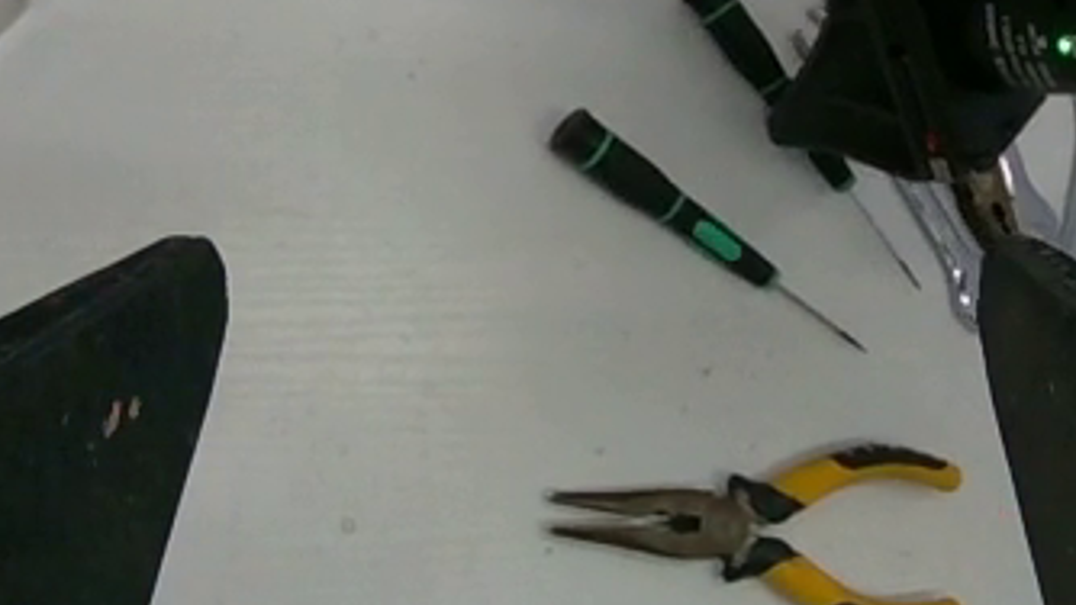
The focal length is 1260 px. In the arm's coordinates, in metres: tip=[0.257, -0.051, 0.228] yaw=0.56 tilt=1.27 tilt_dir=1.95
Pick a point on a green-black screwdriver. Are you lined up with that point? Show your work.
Green-black screwdriver: pixel (687, 230)
Where the gripper would land if lowered vertically: (193, 438)
Offset right in the image ~ 0.157 m
Offset up in the image ~ 0.077 m
Image right, in the arm's axes = (cos(yaw), sin(yaw)) = (cos(0.56), sin(0.56)) = (0.847, 0.531)
Image up, in the arm's axes = (-sin(yaw), cos(yaw)) = (-0.531, 0.847)
Move = offset right * image right + offset up * image up = 0.157 * (0.847, 0.531) + 0.077 * (-0.531, 0.847) = (0.092, 0.149) m
New position = tip + move = (0.257, -0.051) + (0.092, 0.149) = (0.349, 0.098) m
Length of the move = sqrt(0.092**2 + 0.149**2) = 0.175 m
Lined up (within 0.02 m)? 0.175 >= 0.02, so no
